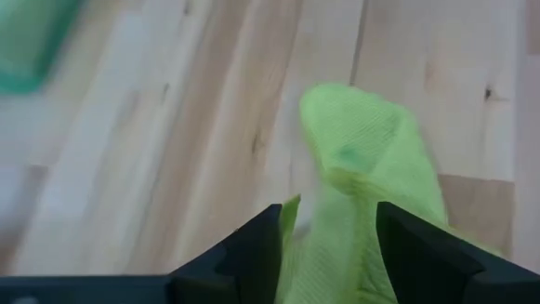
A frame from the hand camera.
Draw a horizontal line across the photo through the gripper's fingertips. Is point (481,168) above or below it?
above
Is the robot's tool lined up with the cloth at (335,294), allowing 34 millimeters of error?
no
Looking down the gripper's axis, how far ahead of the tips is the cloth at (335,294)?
~0.5 inches
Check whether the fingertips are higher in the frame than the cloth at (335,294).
yes
